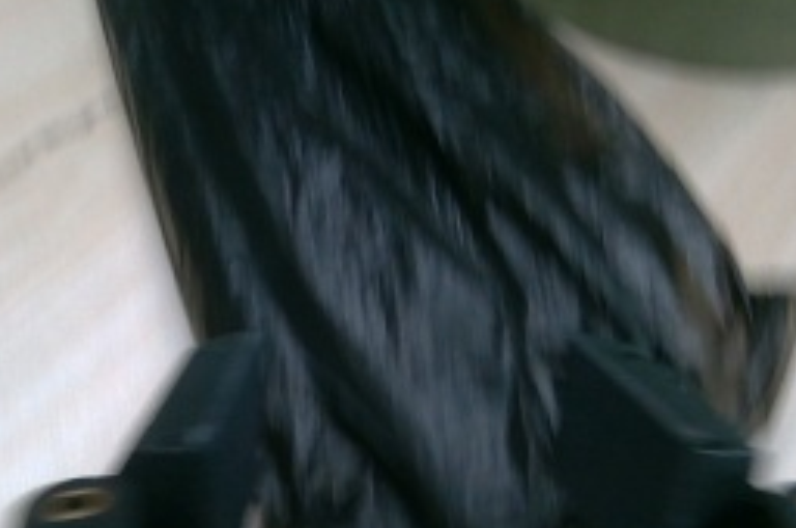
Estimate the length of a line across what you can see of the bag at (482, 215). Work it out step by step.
Real size ≈ 14.0 cm
Opposite edges: (191, 322), (658, 151)
Size in pixels = √((658 − 191)² + (322 − 151)²) = 497 px
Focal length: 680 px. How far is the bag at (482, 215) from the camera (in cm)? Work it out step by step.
Distance from the camera = focal length × real size / size in pixels = 680 × 14.0 / 497 = 19.2 cm
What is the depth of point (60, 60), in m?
0.22
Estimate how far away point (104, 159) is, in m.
0.20
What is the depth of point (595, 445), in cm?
8.9
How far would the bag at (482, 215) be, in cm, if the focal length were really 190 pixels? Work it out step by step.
Distance from the camera = focal length × real size / size in pixels = 190 × 14.0 / 497 = 5.4 cm
